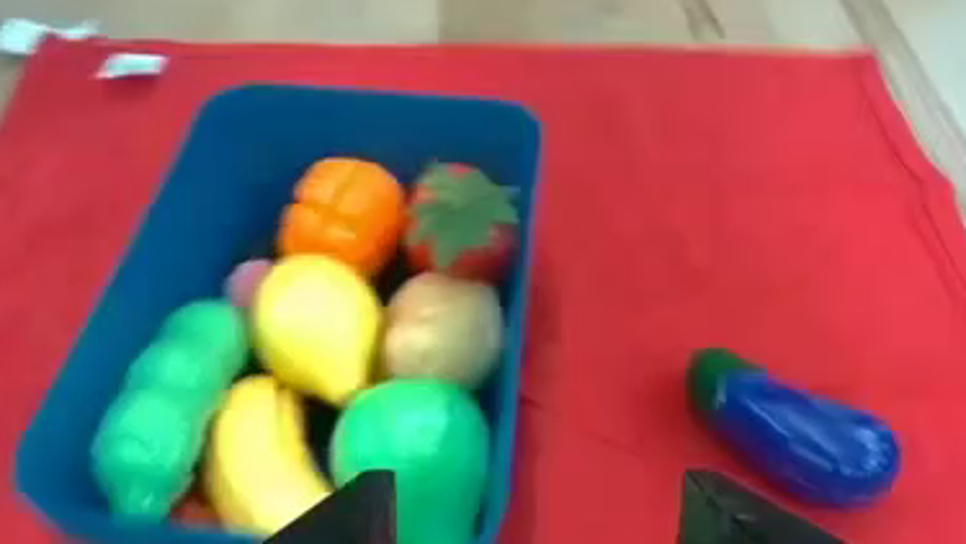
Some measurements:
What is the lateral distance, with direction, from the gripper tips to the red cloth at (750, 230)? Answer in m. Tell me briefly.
That's 0.120 m to the right.
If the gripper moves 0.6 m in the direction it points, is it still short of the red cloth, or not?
no
